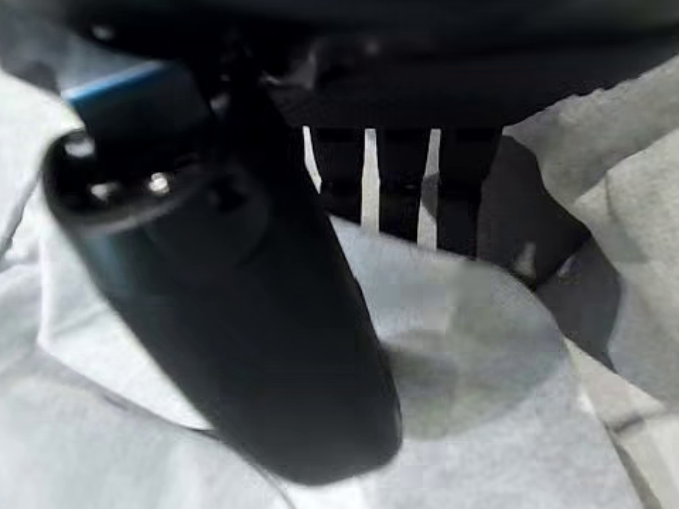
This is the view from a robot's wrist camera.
Depth reading at the surface at (294, 417)? (in centimeters) Round it. Answer in JSON.
Answer: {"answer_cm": 7}
Which of the surface at (12, 14) and the surface at (389, 120) is at the front, depth-wise? Answer in JSON.
Answer: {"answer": "surface at (12, 14)"}
Check whether the surface at (577, 496) lies at a greater depth than the surface at (331, 389). Answer in JSON.
Answer: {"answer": true}
Camera distance of the surface at (640, 20)? (in centimeters) Round it. Answer in JSON.
Answer: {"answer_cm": 5}
